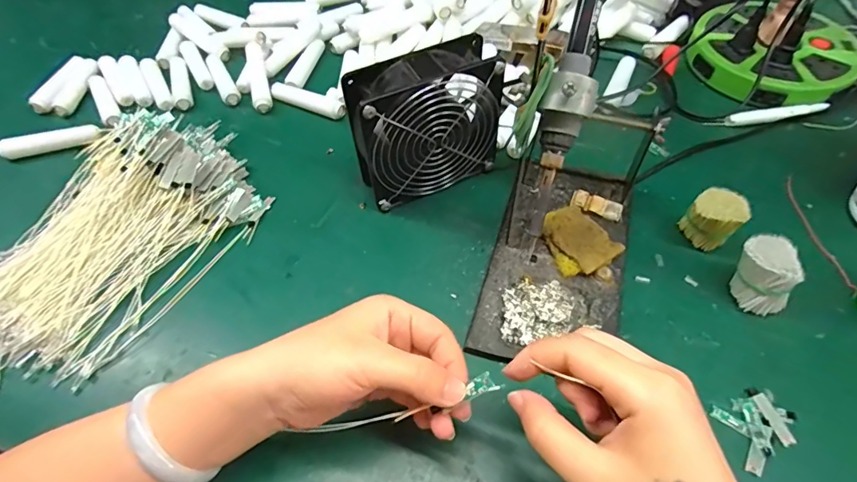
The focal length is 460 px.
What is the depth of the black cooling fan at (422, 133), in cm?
38.8
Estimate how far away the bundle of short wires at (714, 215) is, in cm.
36.1
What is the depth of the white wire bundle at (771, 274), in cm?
33.2
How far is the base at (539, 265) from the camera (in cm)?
36.5
